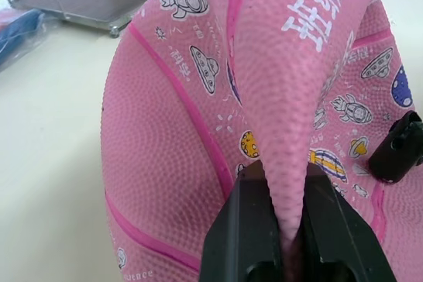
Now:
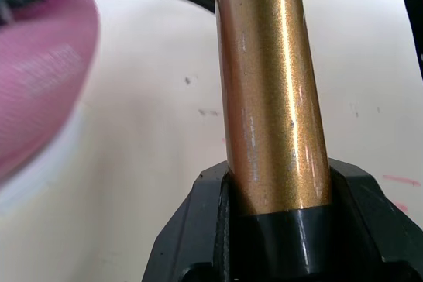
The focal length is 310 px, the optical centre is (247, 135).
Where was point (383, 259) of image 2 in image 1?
on the gripper
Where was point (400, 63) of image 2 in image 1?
out of view
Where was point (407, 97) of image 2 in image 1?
out of view
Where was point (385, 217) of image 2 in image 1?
on the gripper
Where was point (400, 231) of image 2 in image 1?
on the gripper
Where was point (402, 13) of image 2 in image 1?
out of view
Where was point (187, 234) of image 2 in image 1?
on the gripper
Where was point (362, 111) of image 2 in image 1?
out of view
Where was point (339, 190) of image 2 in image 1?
on the gripper
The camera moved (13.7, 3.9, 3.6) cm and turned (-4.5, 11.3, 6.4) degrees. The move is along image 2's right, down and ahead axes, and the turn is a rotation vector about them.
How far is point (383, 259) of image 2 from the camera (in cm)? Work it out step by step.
Match in image 1: it moves with the camera, so can't triangulate
Depth ≈ 5.7 cm
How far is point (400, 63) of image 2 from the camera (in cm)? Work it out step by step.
Match in image 1: out of view, so can't triangulate
Depth ≈ 25.6 cm
